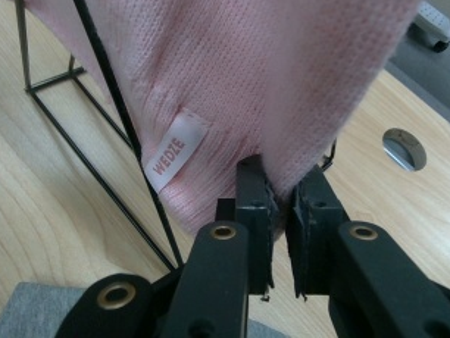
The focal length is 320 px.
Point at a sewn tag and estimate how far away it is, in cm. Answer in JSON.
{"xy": [174, 152], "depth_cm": 12.3}
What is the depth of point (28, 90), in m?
0.234
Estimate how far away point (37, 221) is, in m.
0.196
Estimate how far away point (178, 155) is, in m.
0.123
